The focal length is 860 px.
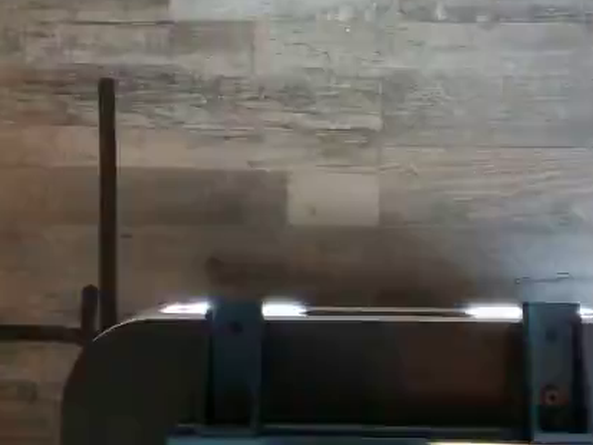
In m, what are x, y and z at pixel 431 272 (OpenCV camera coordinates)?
(0.155, 0.057, 0.987)

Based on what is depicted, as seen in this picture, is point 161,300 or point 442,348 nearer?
point 442,348

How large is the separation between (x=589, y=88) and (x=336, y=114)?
0.949ft

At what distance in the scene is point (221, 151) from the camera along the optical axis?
99.9 centimetres

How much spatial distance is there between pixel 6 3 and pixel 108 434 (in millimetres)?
561

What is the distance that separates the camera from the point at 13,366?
1.019 m

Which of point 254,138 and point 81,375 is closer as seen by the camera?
point 81,375

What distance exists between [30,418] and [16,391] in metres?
0.035

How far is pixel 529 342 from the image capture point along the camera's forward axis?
63.1cm

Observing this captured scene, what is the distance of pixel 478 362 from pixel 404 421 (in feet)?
0.237

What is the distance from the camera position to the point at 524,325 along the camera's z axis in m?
0.635

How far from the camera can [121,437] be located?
2.242 ft

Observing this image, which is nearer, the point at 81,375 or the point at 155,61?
the point at 81,375

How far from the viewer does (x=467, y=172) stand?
98.2 cm

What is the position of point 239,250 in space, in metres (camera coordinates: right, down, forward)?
(-0.066, 0.032, 1.000)

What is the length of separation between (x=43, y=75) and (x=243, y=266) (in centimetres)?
31.9

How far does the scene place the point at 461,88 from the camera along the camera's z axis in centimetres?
98.0

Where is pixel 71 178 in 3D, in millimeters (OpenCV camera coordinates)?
(-260, -51, 1010)

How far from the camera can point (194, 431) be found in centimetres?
61.8

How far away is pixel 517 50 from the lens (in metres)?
0.976

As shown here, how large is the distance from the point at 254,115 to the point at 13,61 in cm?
28.5
